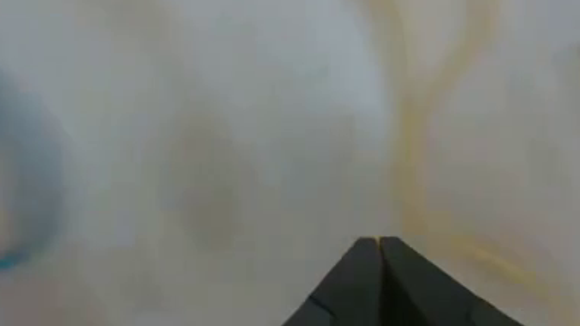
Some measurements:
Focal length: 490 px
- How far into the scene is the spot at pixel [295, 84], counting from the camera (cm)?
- Around 13 cm.
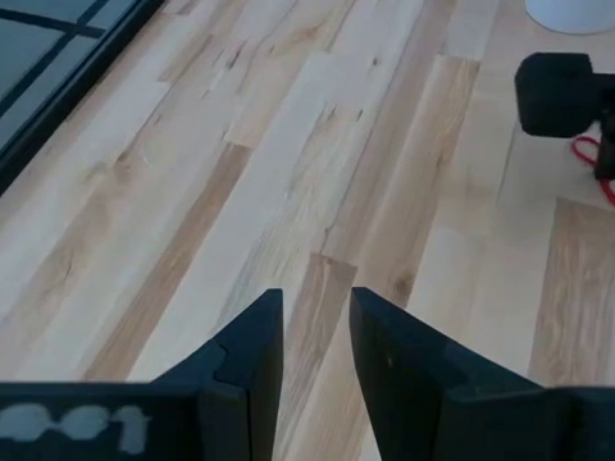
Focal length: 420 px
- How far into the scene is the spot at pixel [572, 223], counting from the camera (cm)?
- Around 34 cm.
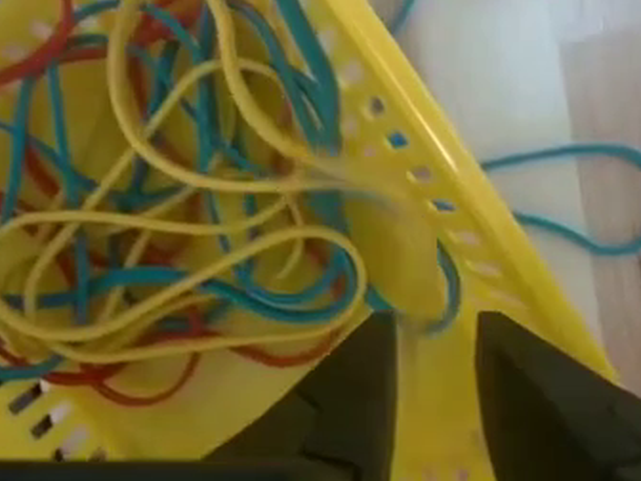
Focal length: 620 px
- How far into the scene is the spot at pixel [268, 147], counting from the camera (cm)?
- Around 14 cm.
